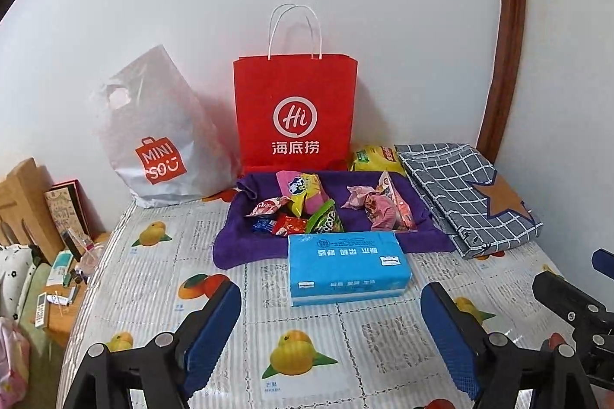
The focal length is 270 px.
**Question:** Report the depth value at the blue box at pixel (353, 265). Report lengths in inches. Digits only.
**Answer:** 12.8

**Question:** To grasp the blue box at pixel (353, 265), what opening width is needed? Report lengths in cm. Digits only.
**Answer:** 9.2

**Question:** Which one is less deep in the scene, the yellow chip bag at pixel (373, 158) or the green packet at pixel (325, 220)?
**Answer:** green packet

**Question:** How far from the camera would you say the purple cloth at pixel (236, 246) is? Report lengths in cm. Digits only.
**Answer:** 37.5

